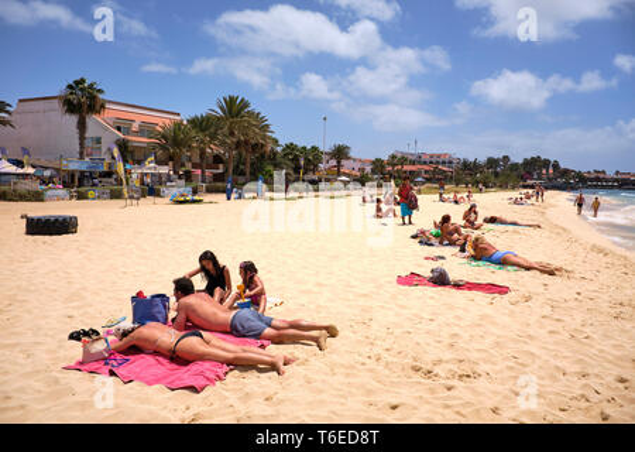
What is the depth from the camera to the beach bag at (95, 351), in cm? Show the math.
Edge pixels: (81, 349), (110, 349)
Physical size across the view ≈ 27.5 cm
Size in pixels = 110 - 81 = 29 px
Focal length ≈ 370 px
Distance = focal length · physical size / size in pixels = 370 · 27.5 / 29 = 350.9 cm
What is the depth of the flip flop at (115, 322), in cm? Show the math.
Edge pixels: (102, 325), (126, 318)
Physical size across the view ≈ 30.3 cm
Size in pixels = √((126 - 102)² + (325 - 318)²) = 25 px
Distance = focal length · physical size / size in pixels = 370 · 30.3 / 25 = 448.4 cm
